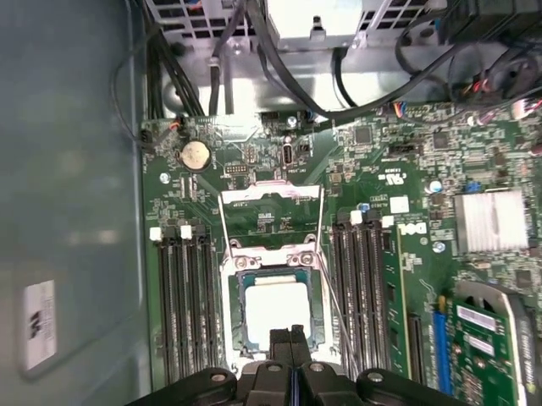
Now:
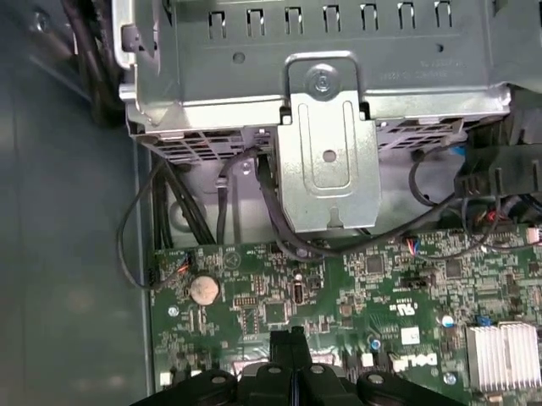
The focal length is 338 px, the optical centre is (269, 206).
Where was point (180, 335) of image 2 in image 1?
[171, 202]
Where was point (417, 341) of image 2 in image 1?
[406, 210]
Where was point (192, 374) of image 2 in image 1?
[181, 235]
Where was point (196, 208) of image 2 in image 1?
[189, 85]
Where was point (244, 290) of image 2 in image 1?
[235, 158]
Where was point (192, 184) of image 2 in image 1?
[186, 67]
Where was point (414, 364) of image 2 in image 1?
[404, 232]
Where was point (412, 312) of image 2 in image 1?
[401, 182]
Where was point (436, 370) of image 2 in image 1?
[425, 238]
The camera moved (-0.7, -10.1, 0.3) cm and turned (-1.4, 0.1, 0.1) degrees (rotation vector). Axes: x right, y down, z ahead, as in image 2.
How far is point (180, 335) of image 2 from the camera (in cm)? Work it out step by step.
In image 1: (171, 202)
Lens distortion: small
Without the rotation = (171, 202) rotated by (1.4, -0.1, -0.1) degrees = (170, 194)
Shift in y = 194 − 335 = -141 px
Pixels from centre = 194 − 206 = -12 px
Depth = (focal length × move down − pixels from centre × move ahead) ÷ shift = (338 × (-10.1) − (-12) × 0.3) ÷ (-141) = (-3413.8 − (-3.6)) ÷ (-141) = -3410.2 ÷ (-141) = 24.2 cm
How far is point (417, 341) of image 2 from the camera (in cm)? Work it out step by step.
In image 1: (406, 210)
Lens distortion: small
Without the rotation = (406, 210) rotated by (1.4, -0.1, -0.1) degrees = (405, 202)
Shift in y = 202 − 341 = -139 px
Pixels from centre = 202 − 206 = -4 px
Depth = (focal length × move down − pixels from centre × move ahead) ÷ shift = (338 × (-10.1) − (-4) × 0.3) ÷ (-139) = (-3413.8 − (-1.2)) ÷ (-139) = -3412.6 ÷ (-139) = 24.6 cm
